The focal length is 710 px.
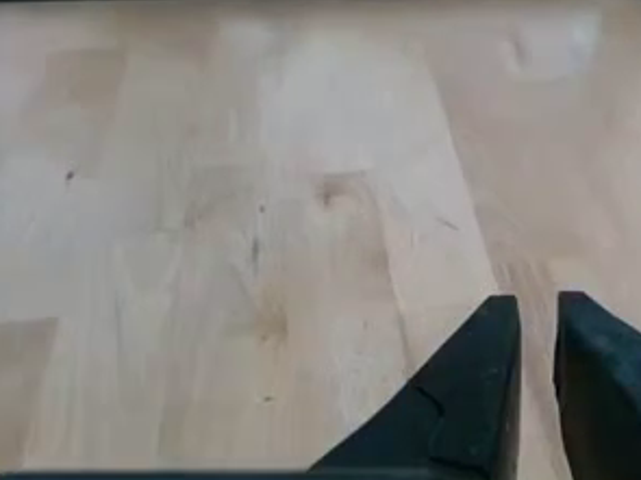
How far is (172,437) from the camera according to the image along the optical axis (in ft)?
0.91

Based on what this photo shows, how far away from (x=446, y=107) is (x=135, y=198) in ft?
0.58

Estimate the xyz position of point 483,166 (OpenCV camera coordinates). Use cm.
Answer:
(8.8, -4.0, 37.0)

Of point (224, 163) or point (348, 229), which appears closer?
point (348, 229)

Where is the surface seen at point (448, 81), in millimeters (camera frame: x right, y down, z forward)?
(80, -99, 429)

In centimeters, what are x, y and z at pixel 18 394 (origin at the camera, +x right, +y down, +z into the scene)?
(-11.0, 5.7, 29.6)

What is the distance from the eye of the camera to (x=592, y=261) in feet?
1.04

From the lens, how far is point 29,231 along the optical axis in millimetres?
358

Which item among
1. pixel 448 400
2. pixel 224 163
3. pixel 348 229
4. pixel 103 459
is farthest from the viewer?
pixel 224 163

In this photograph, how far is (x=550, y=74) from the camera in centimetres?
42.7

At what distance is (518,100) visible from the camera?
410mm

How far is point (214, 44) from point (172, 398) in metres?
0.26

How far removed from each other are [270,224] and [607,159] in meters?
0.18

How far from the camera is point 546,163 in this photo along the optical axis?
368mm

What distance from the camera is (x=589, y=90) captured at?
41.3 cm

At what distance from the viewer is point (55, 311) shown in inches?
12.73

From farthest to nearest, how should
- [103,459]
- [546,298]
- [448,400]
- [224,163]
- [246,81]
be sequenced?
[246,81] → [224,163] → [546,298] → [103,459] → [448,400]

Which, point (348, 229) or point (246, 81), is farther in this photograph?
point (246, 81)

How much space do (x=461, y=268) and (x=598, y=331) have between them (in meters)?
0.24

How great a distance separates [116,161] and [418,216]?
0.526 ft

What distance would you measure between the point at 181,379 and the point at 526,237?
0.17 m

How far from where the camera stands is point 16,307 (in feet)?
1.07

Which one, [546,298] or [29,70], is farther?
[29,70]
